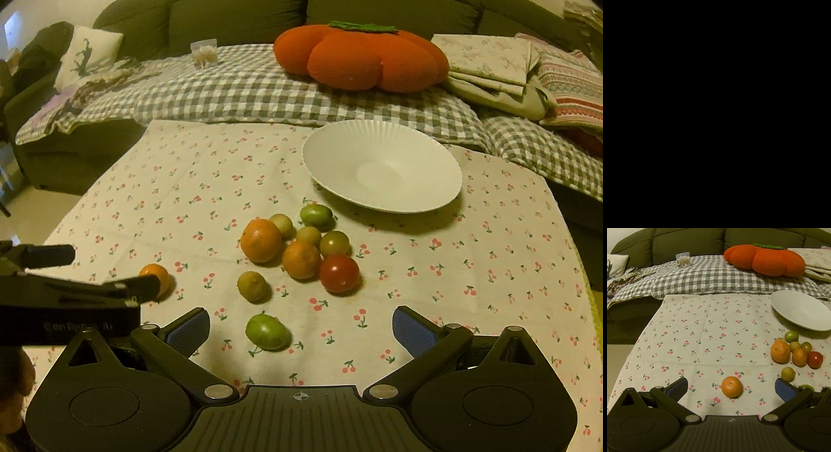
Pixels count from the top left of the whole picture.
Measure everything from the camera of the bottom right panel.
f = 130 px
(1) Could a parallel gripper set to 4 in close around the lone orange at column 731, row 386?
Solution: yes
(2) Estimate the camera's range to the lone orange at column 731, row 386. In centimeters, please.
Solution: roughly 21 cm
